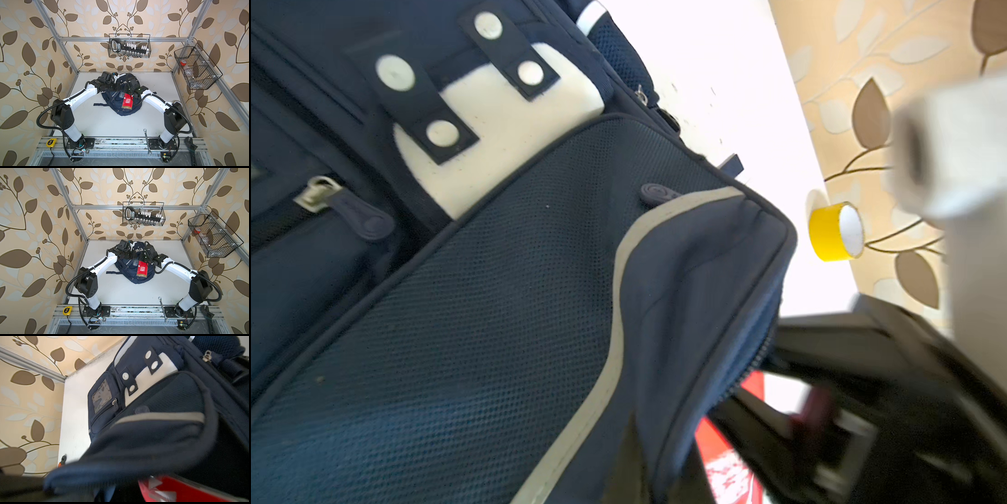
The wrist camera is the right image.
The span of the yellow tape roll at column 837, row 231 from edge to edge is 91 mm.
